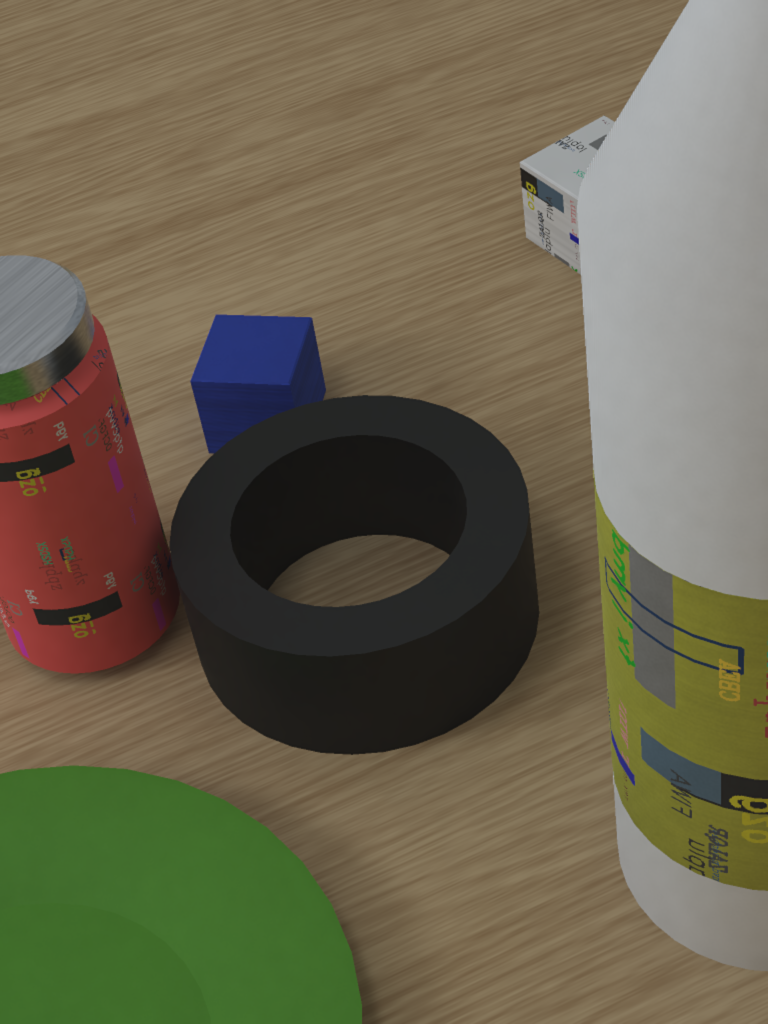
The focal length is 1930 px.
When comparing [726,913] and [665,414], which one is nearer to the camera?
[665,414]

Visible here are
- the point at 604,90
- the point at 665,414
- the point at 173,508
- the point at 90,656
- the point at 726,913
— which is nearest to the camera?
the point at 665,414

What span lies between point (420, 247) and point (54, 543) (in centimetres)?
25.2

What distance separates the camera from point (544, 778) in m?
0.59

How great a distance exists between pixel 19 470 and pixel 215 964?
0.508ft

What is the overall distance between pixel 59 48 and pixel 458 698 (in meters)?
0.47

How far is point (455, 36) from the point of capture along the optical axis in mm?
893

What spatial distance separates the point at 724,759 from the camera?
0.47 metres

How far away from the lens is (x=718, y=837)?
1.634 ft

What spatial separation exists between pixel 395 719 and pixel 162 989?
0.11m

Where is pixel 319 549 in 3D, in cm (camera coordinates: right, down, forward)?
(-2.2, 1.3, 67.2)

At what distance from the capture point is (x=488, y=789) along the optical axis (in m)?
0.59

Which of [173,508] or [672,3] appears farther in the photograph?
[672,3]

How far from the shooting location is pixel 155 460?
71.5 cm

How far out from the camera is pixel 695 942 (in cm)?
54.0

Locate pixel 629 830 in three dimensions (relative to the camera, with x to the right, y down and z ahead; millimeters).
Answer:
(68, 89, 537)

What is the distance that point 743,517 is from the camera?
0.41 m
